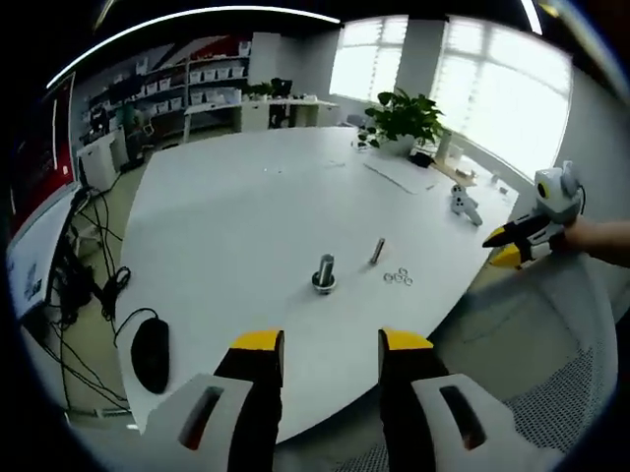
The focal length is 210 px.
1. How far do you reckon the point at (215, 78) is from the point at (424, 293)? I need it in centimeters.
I'd say 551.9 centimeters.
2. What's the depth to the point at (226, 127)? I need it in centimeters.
387.7 centimeters or so.
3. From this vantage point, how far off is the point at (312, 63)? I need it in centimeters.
That's 358.4 centimeters.
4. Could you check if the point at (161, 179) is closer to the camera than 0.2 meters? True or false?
false
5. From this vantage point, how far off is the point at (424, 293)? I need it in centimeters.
Roughly 34.2 centimeters from the viewpoint.
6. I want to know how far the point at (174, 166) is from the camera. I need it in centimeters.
Depth: 59.0 centimeters.
